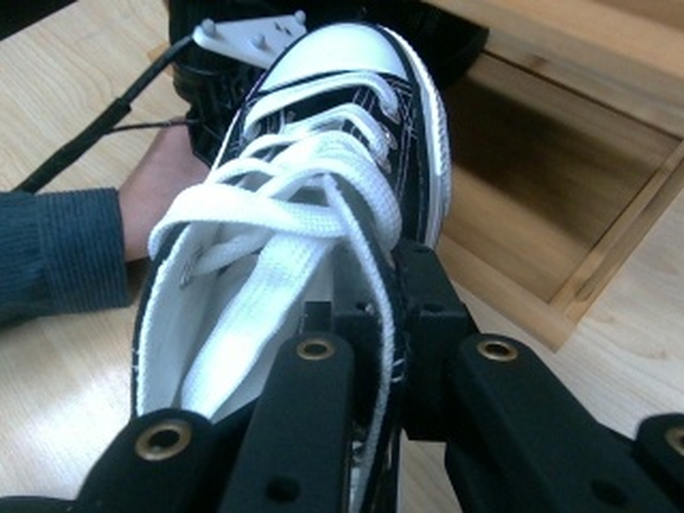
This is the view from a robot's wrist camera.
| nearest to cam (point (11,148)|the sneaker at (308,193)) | the sneaker at (308,193) |
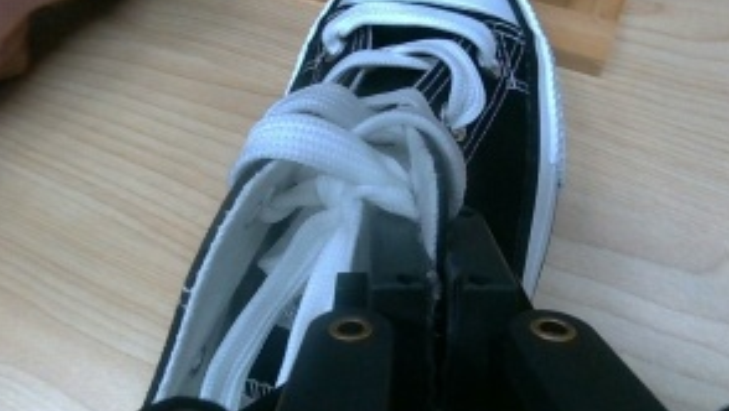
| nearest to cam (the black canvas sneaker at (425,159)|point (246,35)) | the black canvas sneaker at (425,159) |
